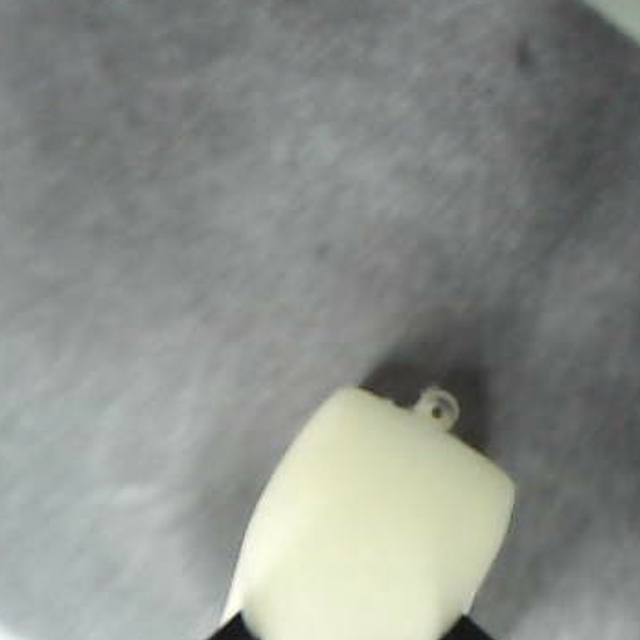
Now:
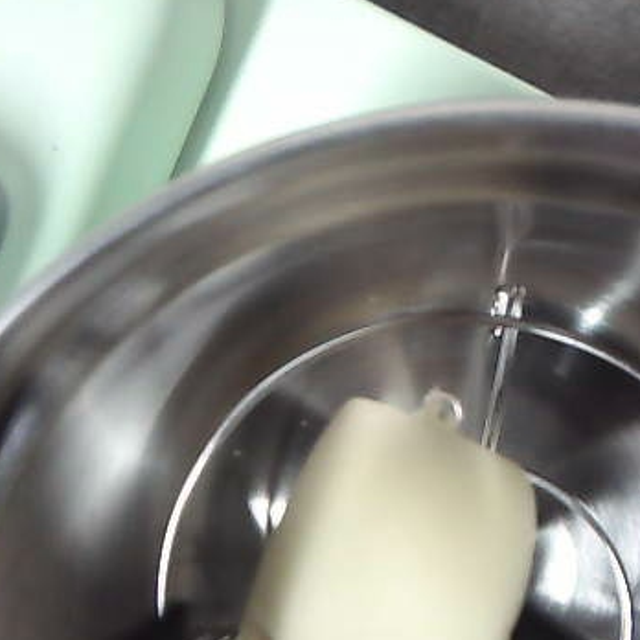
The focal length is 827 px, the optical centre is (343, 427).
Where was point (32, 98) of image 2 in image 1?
out of view
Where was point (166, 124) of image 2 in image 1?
out of view
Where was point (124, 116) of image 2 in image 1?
out of view
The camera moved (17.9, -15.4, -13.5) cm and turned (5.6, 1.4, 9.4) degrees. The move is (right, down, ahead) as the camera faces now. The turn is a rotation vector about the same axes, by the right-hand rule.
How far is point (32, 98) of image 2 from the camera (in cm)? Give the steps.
Same point in image 1: out of view, so can't triangulate
Depth ≈ 13.8 cm
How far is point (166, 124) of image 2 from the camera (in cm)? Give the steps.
Same point in image 1: out of view, so can't triangulate
Depth ≈ 15.0 cm
